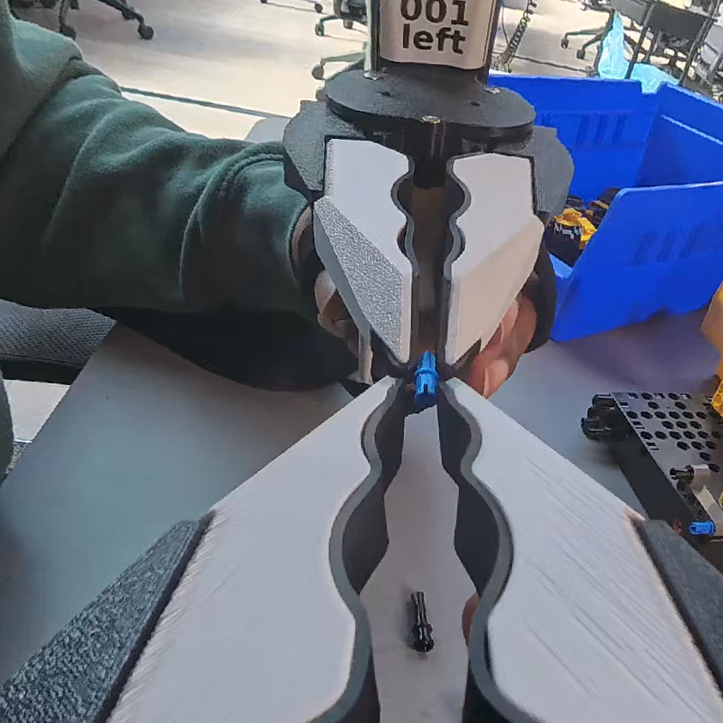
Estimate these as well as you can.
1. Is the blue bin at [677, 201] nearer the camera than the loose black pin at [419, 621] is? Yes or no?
No.
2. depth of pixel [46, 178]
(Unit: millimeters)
375 mm.
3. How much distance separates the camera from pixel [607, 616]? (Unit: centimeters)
7.5 cm.
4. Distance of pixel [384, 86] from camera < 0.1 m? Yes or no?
No.
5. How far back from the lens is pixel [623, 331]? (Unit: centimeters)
45.5 cm.
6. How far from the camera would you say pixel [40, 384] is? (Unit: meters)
0.457 m.
